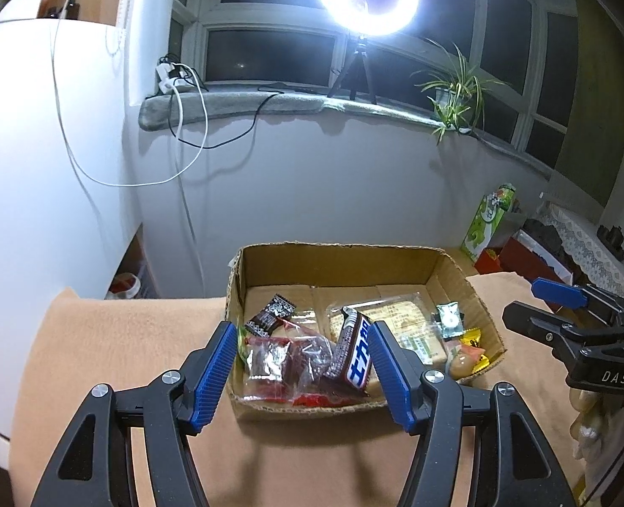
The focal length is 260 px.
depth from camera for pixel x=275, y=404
Roughly 163mm.
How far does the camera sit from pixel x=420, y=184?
Roughly 710mm.
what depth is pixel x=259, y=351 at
Roughly 198mm.
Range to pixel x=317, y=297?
Roughly 299mm.
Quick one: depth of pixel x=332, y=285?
Roughly 314mm.
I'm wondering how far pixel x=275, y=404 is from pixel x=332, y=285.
Roughly 173mm.
